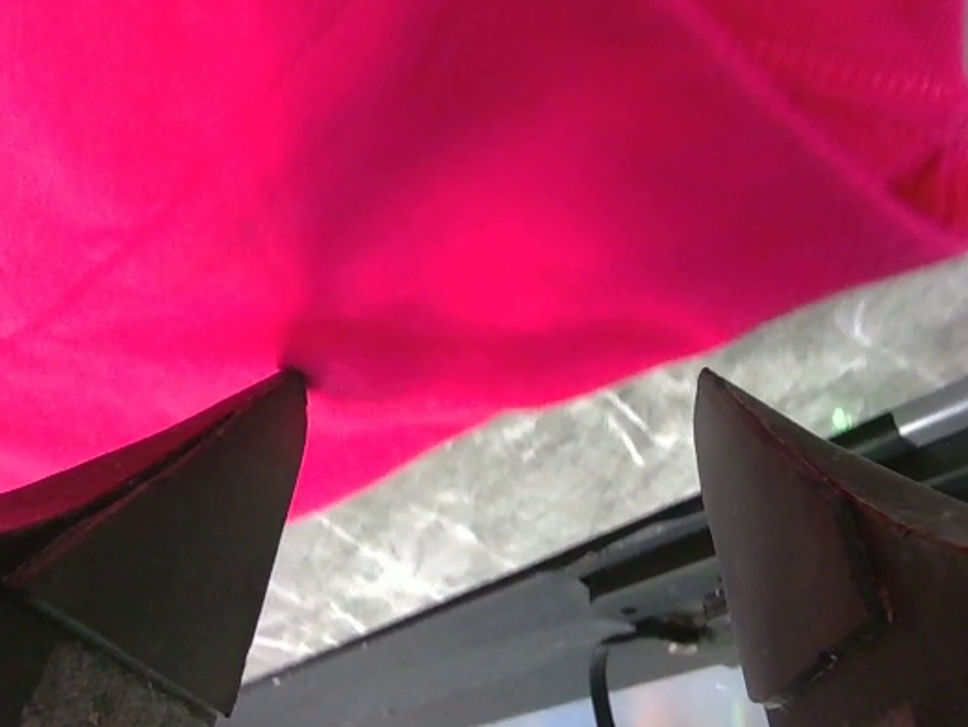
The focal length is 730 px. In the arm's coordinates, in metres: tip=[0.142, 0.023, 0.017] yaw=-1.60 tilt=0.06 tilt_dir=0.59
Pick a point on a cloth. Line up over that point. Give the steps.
Cloth: at (379, 101)
Going straight down, the gripper lands at: (496, 390)
Error right in the picture ≈ -0.014 m
Error up in the picture ≈ 0.066 m
Picture right, in the arm's axes = (cos(yaw), sin(yaw)) = (cos(-1.60), sin(-1.60)) = (-0.029, -1.000)
Picture up, in the arm's axes = (-sin(yaw), cos(yaw)) = (1.000, -0.029)
Move = error right * picture right + error up * picture up = -0.014 * (-0.029, -1.000) + 0.066 * (1.000, -0.029) = (0.066, 0.012) m
Goal = tip + move = (0.142, 0.023) + (0.066, 0.012) = (0.208, 0.035) m
Length of the move = sqrt(0.066^2 + 0.012^2) = 0.067 m
Lined up before the move (within 0.02 m)? 0.067 >= 0.02, so no
